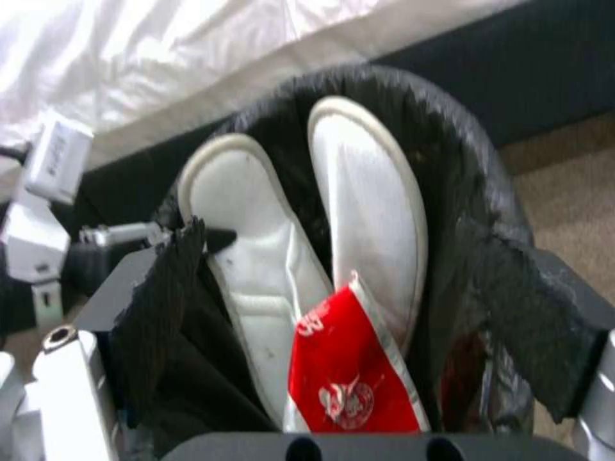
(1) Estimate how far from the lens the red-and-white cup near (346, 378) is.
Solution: approximately 23.2 centimetres
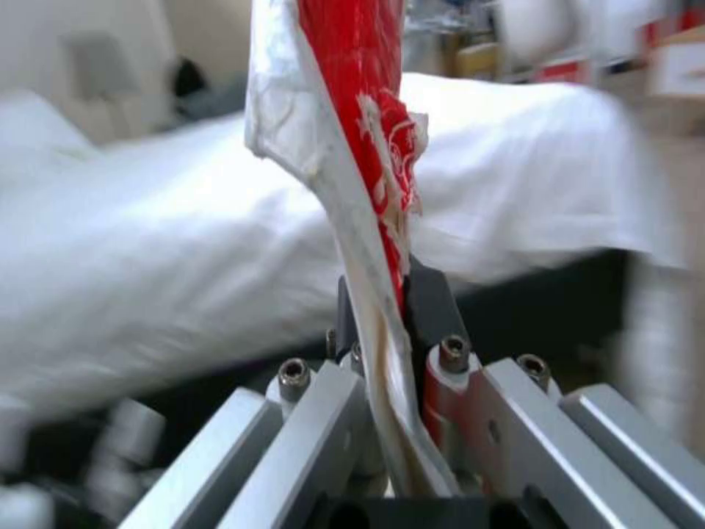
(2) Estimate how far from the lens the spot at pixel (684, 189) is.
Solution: approximately 145.8 centimetres
